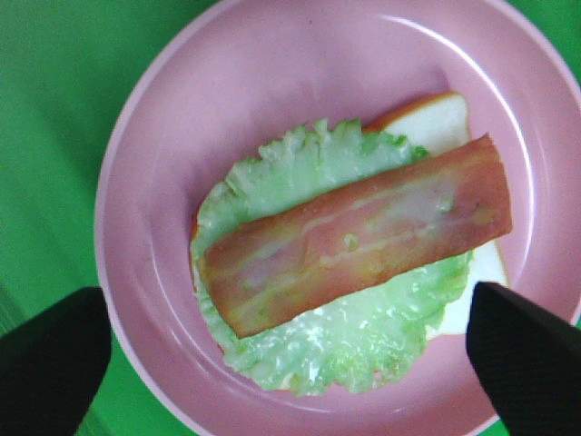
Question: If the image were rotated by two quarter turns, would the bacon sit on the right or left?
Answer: left

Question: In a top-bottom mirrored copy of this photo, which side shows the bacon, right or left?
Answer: right

